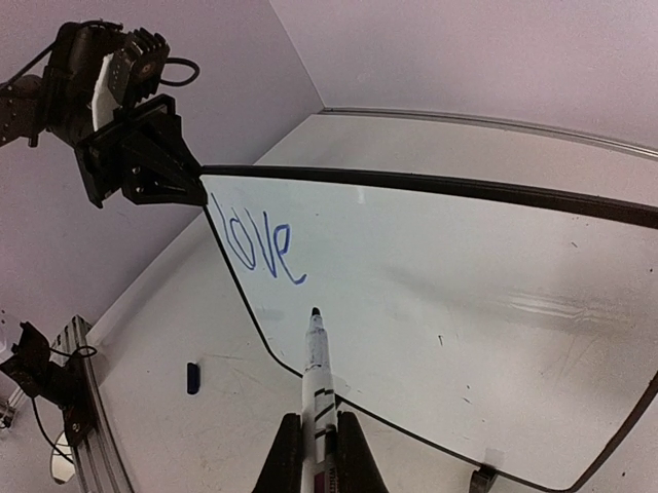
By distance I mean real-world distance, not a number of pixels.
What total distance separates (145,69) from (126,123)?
5.9 centimetres

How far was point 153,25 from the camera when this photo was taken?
0.528 metres

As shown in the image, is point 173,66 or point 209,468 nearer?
point 209,468

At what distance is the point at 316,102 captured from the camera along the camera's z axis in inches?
32.63

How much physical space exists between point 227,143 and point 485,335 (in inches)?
26.84

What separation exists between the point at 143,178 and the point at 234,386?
0.247m

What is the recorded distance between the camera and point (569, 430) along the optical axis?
0.466ft

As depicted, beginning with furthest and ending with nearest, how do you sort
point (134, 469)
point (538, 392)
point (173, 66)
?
point (173, 66) > point (134, 469) > point (538, 392)

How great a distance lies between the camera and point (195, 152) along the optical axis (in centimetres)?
67.8

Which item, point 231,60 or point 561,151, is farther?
point 231,60

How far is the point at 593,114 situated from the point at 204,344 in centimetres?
63.8

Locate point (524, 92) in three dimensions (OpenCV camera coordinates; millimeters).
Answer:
(314, -238, 449)

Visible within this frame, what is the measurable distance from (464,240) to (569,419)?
11.9 centimetres

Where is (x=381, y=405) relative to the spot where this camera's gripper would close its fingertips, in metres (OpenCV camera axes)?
(0.046, 0.074, 0.164)

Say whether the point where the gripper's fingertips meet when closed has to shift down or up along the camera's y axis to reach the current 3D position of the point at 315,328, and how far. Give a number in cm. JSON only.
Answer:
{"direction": "up", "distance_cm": 2.1}

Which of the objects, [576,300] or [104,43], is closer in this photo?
[576,300]

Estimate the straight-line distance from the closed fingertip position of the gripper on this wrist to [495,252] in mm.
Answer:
87

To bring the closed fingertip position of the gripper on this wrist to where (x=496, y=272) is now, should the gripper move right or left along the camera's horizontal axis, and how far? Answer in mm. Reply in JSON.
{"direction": "right", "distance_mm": 68}

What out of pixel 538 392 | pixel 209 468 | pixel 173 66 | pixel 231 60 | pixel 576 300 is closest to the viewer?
pixel 576 300

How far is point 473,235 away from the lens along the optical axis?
0.128m

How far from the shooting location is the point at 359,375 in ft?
0.829

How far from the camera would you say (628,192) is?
304 millimetres

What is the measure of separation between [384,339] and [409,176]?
111 mm

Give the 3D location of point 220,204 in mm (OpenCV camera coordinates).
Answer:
(-70, -30, 240)

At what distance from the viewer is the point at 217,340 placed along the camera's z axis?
433 millimetres

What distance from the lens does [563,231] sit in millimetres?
102

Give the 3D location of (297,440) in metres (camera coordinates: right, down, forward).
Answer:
(-0.006, 0.047, 0.077)
